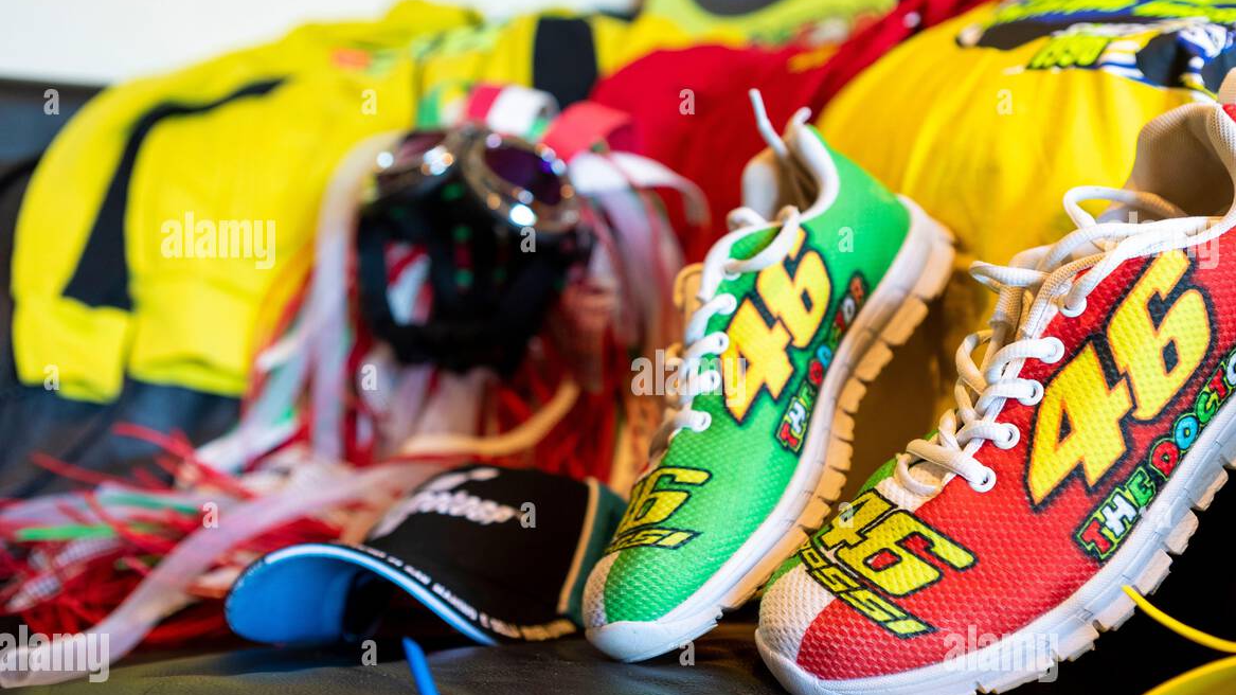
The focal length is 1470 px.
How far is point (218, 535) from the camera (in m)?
0.732
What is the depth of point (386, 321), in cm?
84.3
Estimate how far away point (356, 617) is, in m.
0.634
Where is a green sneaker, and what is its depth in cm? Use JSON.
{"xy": [762, 390], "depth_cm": 61.1}
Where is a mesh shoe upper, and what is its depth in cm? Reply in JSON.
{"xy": [1075, 428], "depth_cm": 52.4}
